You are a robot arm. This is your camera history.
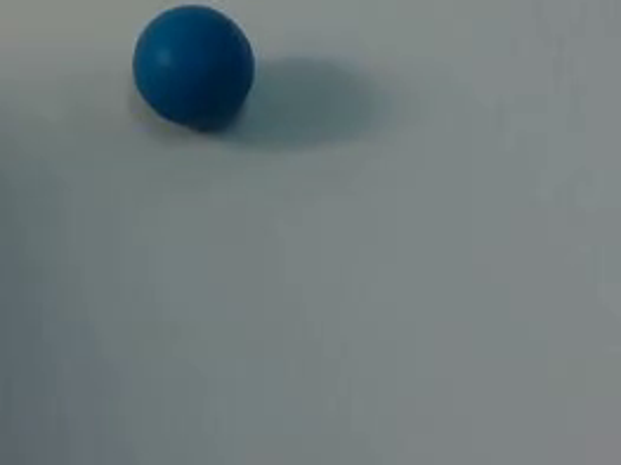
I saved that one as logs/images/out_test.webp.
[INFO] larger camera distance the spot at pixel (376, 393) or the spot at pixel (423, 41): spot at pixel (423, 41)
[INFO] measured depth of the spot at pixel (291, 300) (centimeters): 47.9
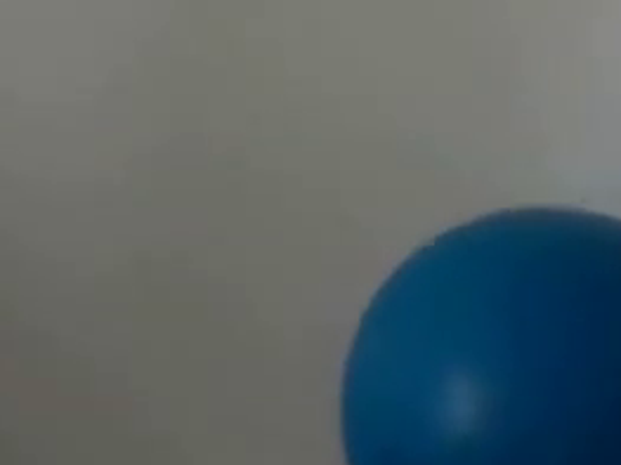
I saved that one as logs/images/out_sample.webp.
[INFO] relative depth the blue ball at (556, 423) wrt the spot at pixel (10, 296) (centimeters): -3.6
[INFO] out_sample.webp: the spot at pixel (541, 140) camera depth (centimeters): 18.1
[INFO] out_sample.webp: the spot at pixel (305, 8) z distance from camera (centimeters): 17.8
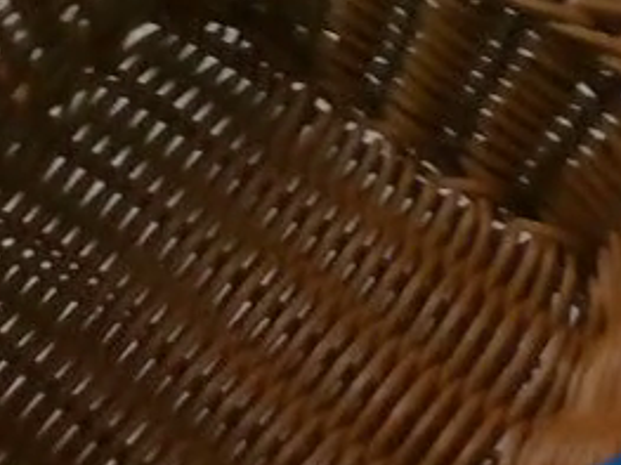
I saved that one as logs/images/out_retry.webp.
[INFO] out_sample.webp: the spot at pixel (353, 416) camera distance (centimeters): 15.1
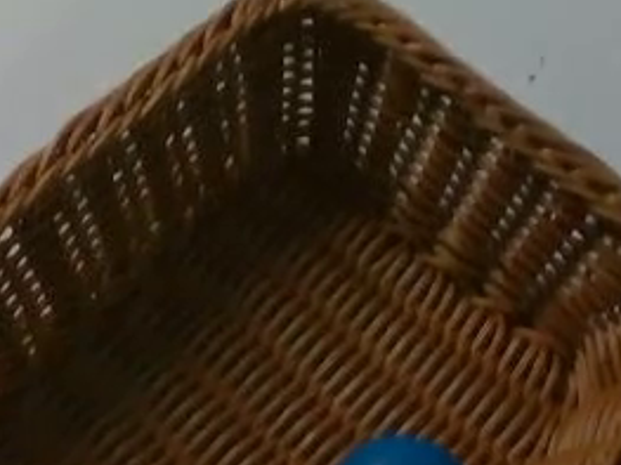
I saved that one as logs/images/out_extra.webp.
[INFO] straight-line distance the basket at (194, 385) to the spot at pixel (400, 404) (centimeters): 6.9
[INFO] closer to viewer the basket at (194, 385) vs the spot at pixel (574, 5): basket at (194, 385)
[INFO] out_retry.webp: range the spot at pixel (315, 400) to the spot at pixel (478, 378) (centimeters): 4.4
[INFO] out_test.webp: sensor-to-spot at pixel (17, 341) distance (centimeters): 46.6
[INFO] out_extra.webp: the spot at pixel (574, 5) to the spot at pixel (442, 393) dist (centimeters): 19.6
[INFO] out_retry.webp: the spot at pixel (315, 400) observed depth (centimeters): 39.1
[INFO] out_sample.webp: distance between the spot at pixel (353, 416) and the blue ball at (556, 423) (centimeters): 2.1
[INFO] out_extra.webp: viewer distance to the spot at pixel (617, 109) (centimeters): 57.6
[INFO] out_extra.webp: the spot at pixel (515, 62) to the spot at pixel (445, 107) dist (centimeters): 10.1
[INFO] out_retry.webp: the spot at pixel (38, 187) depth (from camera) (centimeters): 40.7
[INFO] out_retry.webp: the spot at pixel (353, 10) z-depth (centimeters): 38.4
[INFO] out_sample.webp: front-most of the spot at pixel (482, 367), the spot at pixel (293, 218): spot at pixel (482, 367)
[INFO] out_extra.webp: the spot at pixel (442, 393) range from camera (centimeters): 49.0
